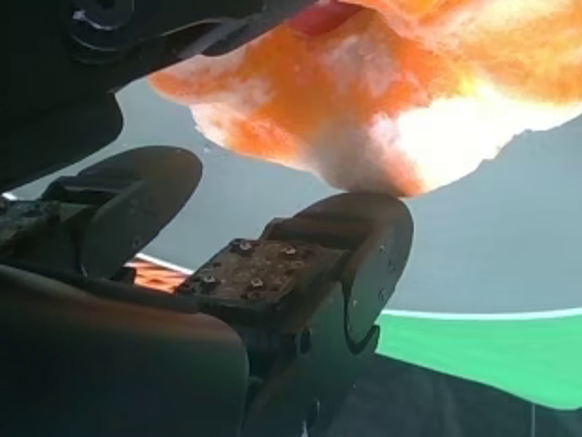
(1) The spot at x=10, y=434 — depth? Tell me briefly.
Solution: Around 5.8 centimetres.
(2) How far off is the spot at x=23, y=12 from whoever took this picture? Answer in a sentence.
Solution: I'd estimate 7.3 centimetres.
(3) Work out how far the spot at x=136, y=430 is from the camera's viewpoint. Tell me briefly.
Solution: Roughly 6.9 centimetres from the viewpoint.
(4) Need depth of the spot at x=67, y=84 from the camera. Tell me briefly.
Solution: About 7.6 centimetres.
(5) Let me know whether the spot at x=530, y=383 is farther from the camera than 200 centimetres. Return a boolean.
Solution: False
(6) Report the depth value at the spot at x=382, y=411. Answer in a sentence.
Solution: It's roughly 98.0 centimetres from the lens.
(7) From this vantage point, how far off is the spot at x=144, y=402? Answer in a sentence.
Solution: It's 6.9 centimetres away.
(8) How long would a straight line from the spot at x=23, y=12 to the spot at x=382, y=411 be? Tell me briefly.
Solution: 95.7 centimetres or so.
